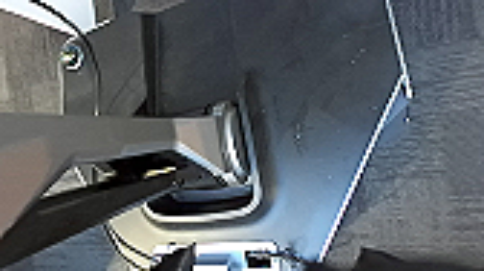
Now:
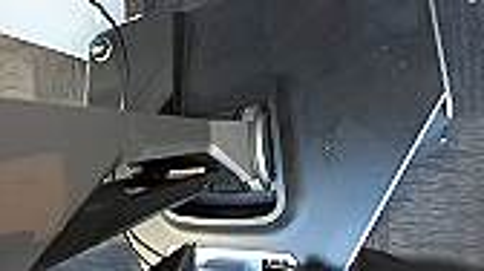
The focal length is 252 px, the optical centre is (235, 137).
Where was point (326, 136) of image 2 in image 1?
[297, 125]
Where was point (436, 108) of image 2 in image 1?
[395, 89]
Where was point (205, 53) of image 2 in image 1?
[176, 53]
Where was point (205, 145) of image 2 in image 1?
[171, 143]
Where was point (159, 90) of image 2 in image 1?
[133, 94]
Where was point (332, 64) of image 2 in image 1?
[297, 55]
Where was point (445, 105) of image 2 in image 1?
[404, 86]
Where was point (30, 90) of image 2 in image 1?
[6, 105]
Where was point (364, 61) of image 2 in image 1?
[326, 50]
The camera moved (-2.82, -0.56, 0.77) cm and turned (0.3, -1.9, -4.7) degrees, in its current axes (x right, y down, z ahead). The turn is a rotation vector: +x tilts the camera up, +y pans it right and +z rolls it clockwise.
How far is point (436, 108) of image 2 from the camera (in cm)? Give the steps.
Match in image 1: (395, 89)
Lens distortion: small
Without the rotation = (395, 89) rotated by (-0.3, 1.9, 4.7) degrees = (410, 103)
Parallax in x = 410 - 436 = -26 px
Pixels from centre = 410 - 235 = 175 px
Depth = (focal length * move right - pixels from centre * move ahead) / parallax = (252 * (-2.82) - 175 * 0.77) / (-26) = (-710.64 - 134.75) / (-26) = -845.39 / (-26) = 32.5 cm
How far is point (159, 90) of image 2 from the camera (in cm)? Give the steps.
Match in image 1: (133, 94)
Lens distortion: small
Without the rotation = (133, 94) rotated by (-0.3, 1.9, 4.7) degrees = (146, 88)
Parallax in x = 146 - 159 = -13 px
Pixels from centre = 146 - 235 = -89 px
Depth = (focal length * move right - pixels from centre * move ahead) / parallax = (252 * (-2.82) - (-89) * 0.77) / (-13) = (-710.64 - (-68.53)) / (-13) = -642.11 / (-13) = 49.4 cm
